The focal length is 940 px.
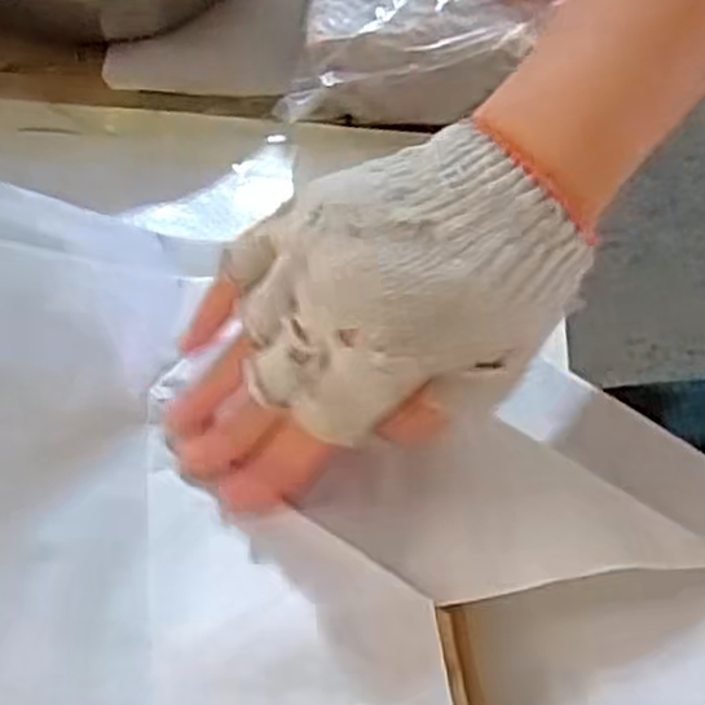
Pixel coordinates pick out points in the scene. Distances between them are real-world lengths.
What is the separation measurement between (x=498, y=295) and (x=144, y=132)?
0.24 m

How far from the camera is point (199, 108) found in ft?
1.51

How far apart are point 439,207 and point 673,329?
981 mm

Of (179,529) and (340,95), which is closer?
(179,529)

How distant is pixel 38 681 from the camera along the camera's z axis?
0.974 ft

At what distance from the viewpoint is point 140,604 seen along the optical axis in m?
0.32

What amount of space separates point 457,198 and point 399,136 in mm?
175

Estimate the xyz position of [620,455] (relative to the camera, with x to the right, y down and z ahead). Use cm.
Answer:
(9.2, 3.5, 34.5)

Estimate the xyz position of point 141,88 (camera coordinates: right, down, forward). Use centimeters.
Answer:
(-10.7, -13.4, 46.3)

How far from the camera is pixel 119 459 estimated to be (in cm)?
33.5

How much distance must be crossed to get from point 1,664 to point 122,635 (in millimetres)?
38

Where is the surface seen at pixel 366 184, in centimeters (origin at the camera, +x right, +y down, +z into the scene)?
(0.4, -5.4, 29.8)

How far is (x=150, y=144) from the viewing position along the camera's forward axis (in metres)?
0.45

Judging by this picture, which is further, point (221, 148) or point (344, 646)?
point (221, 148)

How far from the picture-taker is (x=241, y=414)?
0.34 m

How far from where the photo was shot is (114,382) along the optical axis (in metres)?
0.34

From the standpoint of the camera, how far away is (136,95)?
46.0cm

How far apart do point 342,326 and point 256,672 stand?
0.11 m

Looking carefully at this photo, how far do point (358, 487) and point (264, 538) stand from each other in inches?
1.57

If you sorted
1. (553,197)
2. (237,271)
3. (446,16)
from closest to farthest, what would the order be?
(553,197) → (237,271) → (446,16)

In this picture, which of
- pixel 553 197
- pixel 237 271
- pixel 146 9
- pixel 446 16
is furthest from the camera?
pixel 146 9

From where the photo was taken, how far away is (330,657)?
294mm

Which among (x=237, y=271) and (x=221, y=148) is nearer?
(x=237, y=271)
